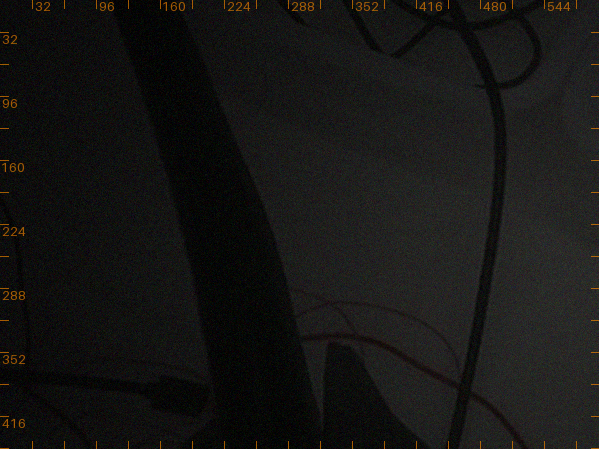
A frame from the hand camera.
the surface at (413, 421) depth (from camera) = 47.2 centimeters
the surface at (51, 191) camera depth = 58.4 centimeters
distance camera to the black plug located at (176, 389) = 49.3 centimeters
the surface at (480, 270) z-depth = 51.4 centimeters
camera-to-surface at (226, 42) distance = 59.9 centimeters
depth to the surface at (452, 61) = 59.0 centimeters
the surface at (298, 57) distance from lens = 54.2 centimeters
